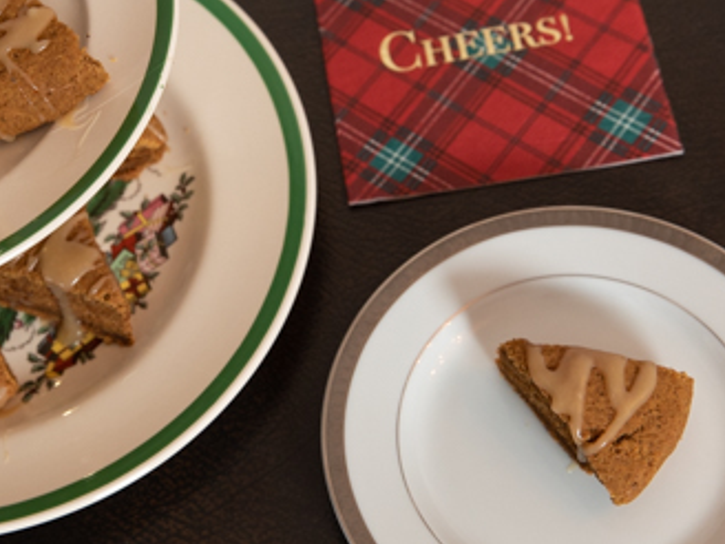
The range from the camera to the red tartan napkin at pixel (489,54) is 22.1 in.
